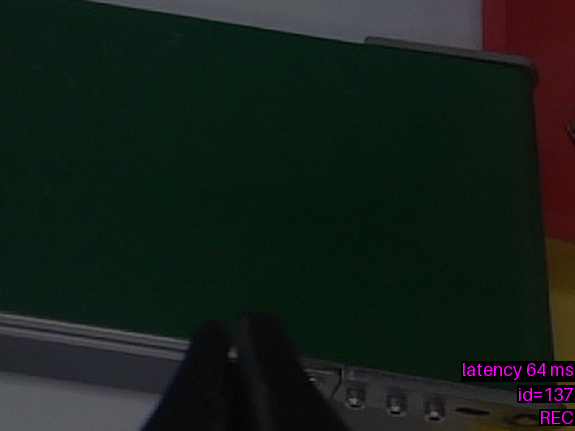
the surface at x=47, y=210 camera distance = 29.8 cm
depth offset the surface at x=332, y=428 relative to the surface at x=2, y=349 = -22.0 cm
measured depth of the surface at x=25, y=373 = 33.5 cm
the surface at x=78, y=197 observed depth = 30.3 cm
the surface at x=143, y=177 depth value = 31.0 cm
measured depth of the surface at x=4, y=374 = 33.6 cm
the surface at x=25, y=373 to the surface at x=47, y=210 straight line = 8.0 cm
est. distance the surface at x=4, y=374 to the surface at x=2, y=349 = 3.7 cm
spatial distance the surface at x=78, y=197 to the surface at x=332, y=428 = 23.6 cm
